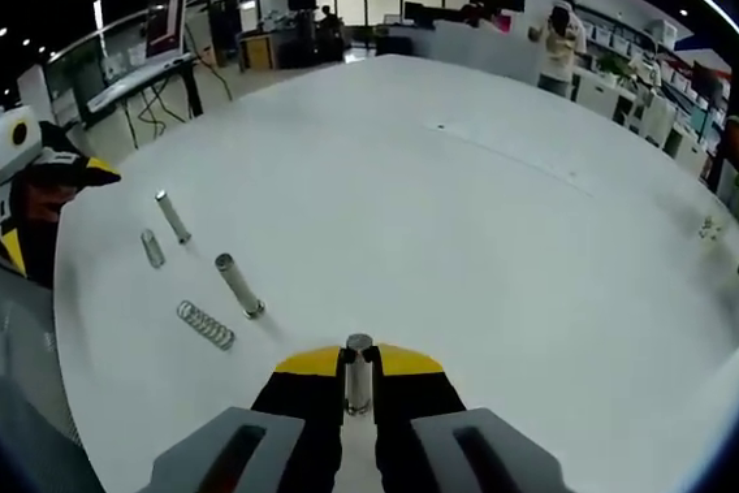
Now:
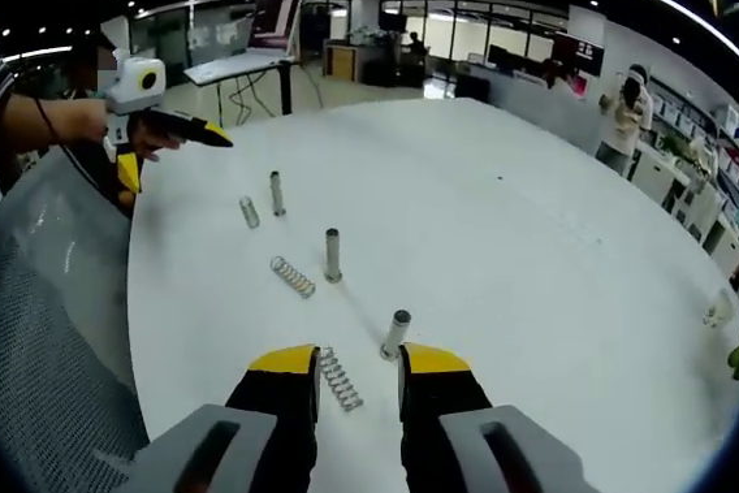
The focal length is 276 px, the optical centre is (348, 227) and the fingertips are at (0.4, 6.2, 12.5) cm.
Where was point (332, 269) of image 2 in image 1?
[247, 304]
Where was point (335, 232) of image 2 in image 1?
[228, 258]
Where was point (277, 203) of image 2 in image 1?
[178, 229]
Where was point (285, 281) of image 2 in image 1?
[198, 332]
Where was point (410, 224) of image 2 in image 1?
[341, 209]
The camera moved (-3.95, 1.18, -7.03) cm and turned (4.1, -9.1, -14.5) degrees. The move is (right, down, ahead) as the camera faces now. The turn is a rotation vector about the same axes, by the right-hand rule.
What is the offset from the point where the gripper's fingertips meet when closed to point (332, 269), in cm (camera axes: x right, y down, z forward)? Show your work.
In image 1: (247, 304)
Lens distortion: too large to triangulate
Depth by eye ≈ 25.3 cm
Right of the camera = (x - centre x) · depth / focal length = (332 - 348) · 25.3 / 276 = -1.5 cm
Down from the camera = (y - centre y) · depth / focal length = (269 - 227) · 25.3 / 276 = 3.9 cm
Offset = (right, down, depth) - fingertips = (-1.5, 3.9, 25.3) - (0.4, 6.2, 12.5) = (-1.9, -2.3, 12.8) cm
If I closed now, would that point be between the fingertips? no
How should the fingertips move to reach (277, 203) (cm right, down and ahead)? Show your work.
In image 1: (178, 229)
Lens distortion: too large to triangulate
Depth by eye ≈ 32.9 cm
Right of the camera ≈ -8.7 cm
Down from the camera ≈ -2.9 cm
Offset = (right, down, depth) - fingertips = (-8.7, -2.9, 32.9) - (0.4, 6.2, 12.5) = (-9.1, -9.1, 20.4) cm
If I closed now, would that point be between the fingertips? no
